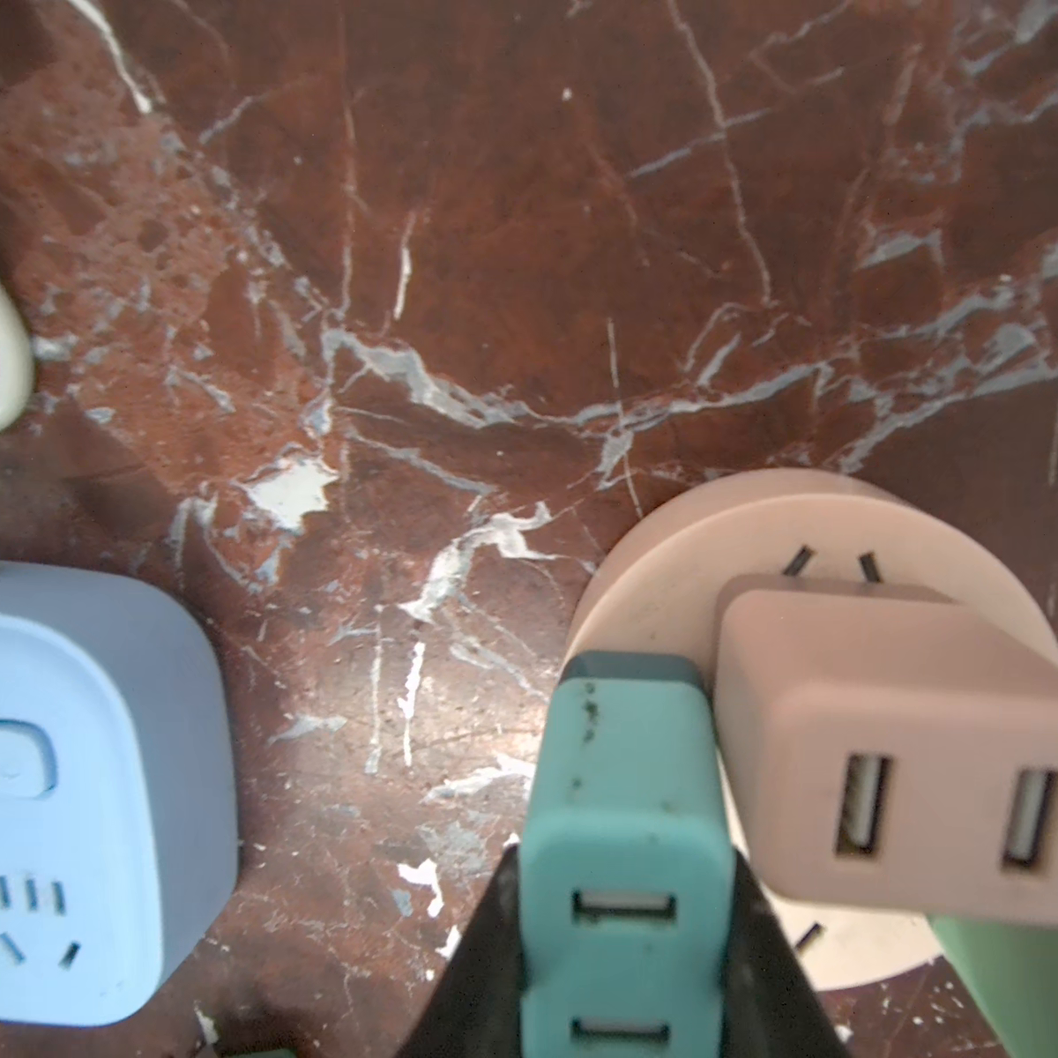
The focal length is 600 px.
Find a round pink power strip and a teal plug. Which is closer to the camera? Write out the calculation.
Round pink power strip: at (762, 519), depth ≈ 10.5 cm
Teal plug: at (627, 857), depth ≈ 7.0 cm
Comparison: 7.0 < 10.5
Answer: teal plug
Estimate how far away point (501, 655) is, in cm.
14.6
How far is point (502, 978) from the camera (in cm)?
7.0
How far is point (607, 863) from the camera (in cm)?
7.0
